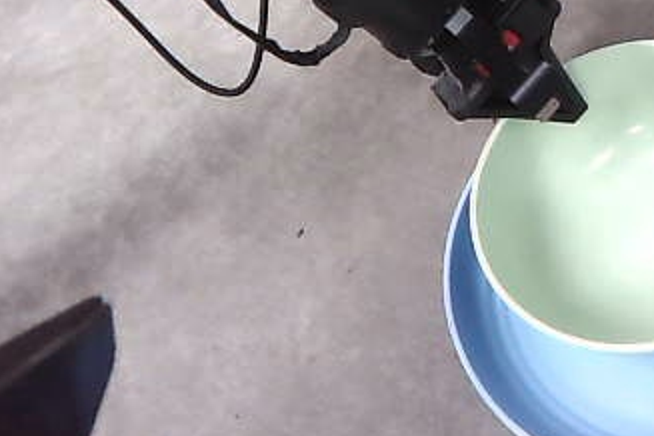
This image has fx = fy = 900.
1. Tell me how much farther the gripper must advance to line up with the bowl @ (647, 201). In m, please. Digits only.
0.259
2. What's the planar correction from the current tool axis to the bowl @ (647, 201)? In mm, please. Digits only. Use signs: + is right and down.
(+91, +114)
